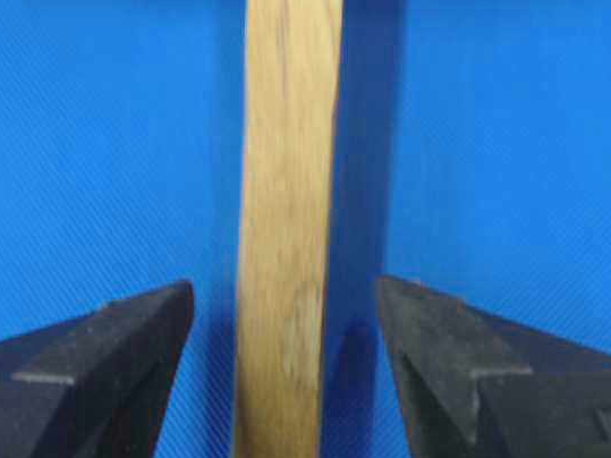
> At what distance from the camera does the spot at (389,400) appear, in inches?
6.6 inches.
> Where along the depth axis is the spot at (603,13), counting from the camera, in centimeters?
About 19.9 centimeters.
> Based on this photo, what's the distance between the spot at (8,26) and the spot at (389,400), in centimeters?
Roughly 13.3 centimeters.
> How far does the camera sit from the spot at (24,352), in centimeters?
Depth: 9.9 centimeters.
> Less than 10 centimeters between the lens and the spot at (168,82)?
No.
